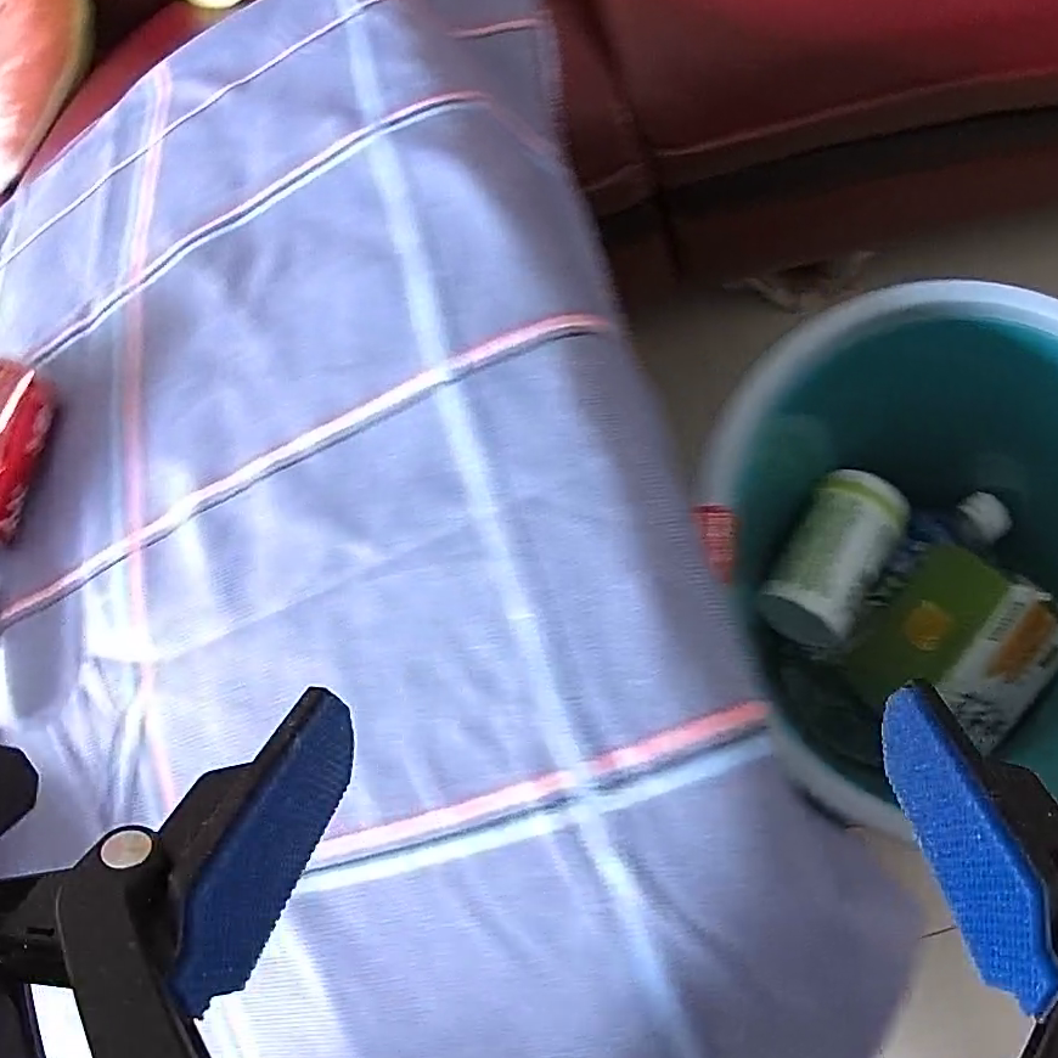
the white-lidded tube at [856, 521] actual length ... 10 cm
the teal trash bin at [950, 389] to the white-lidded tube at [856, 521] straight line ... 9 cm
